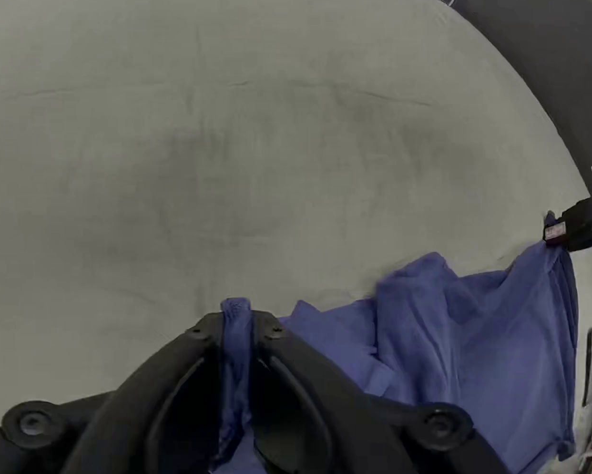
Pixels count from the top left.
Q: Along the viewing direction, how far away is the point at (216, 100)? Roughly is fine.
A: 22 cm
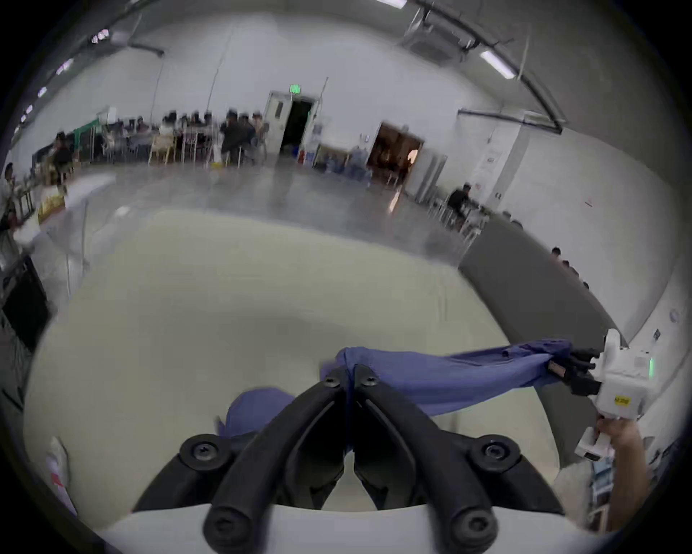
Q: Along the viewing direction, how far away is the point at (207, 151)? Roughly is fine.
A: 344 cm
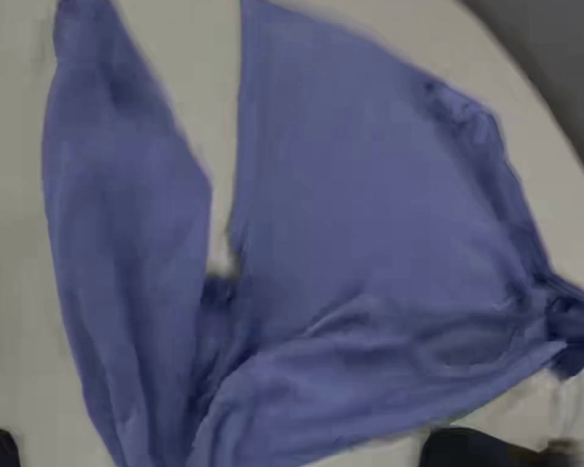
Q: Along the viewing direction, how far away is the point at (300, 28)? Roughly is fine.
A: 34 cm
